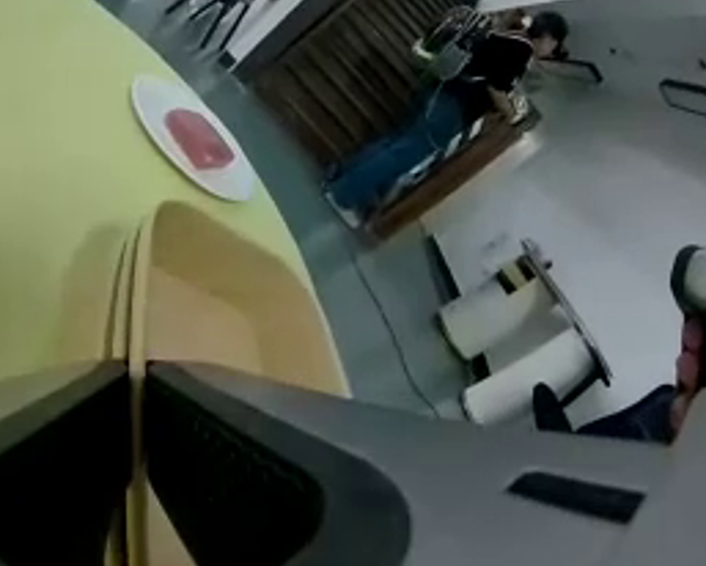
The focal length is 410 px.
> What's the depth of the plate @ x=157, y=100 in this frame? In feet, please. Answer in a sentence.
The distance between the lens and the plate @ x=157, y=100 is 1.0 feet.
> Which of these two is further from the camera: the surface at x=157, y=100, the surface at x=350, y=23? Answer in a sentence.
Of the surface at x=157, y=100 and the surface at x=350, y=23, the one with the larger depth is the surface at x=350, y=23.
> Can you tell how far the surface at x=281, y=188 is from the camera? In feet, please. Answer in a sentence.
The distance from the camera to the surface at x=281, y=188 is 6.2 feet.
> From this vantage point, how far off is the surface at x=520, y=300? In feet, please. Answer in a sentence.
From the viewpoint of this photo, the surface at x=520, y=300 is 9.8 feet away.
